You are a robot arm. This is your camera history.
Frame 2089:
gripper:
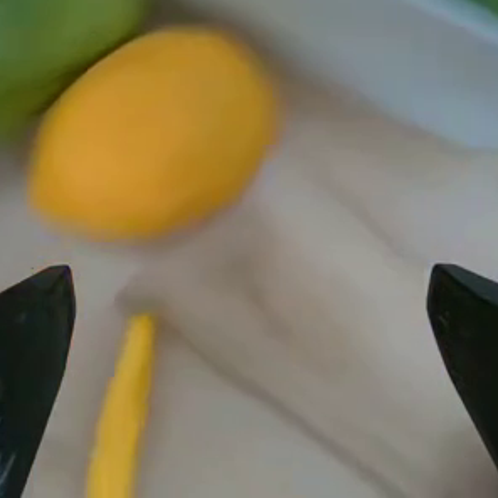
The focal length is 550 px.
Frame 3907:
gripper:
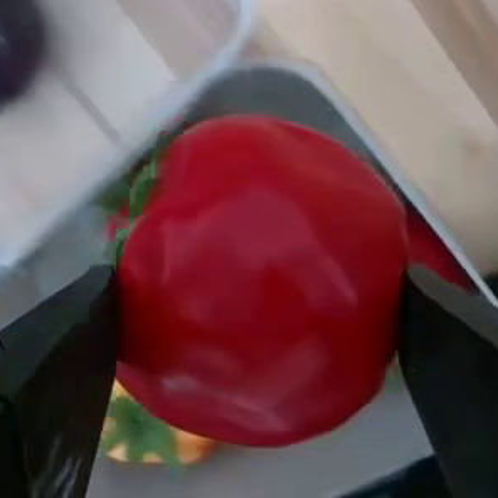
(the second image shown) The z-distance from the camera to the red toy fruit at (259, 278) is 9.1 centimeters.
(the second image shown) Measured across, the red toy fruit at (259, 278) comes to 5.0 centimeters.
